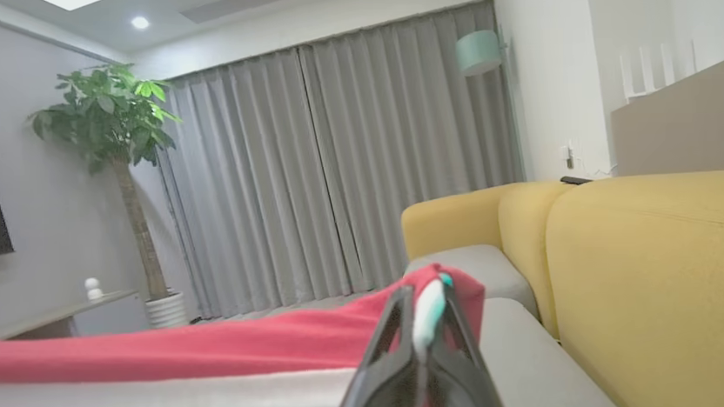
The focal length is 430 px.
What is the depth value of the spot at (x=386, y=47) in meters?
3.50 meters
What is the depth value of the spot at (x=323, y=168) in meters?
3.61 meters
What is the depth value of the spot at (x=345, y=132) in meters?
3.57 meters
What is the depth value of the spot at (x=128, y=43) in meters?
3.78 meters
